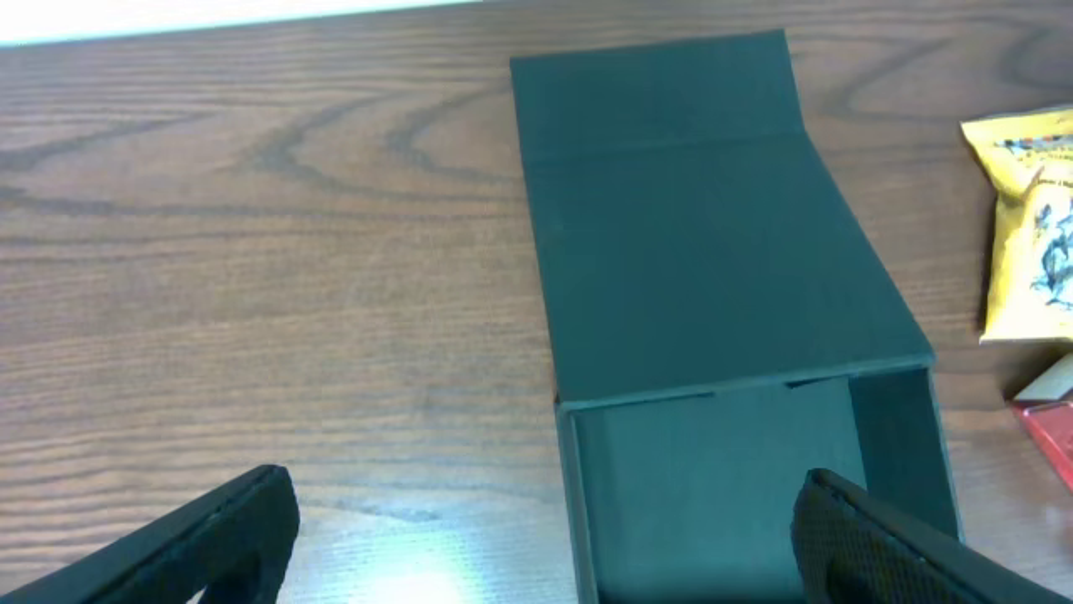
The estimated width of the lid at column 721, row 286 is 19 cm.
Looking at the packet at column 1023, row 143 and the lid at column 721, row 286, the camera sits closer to the lid.
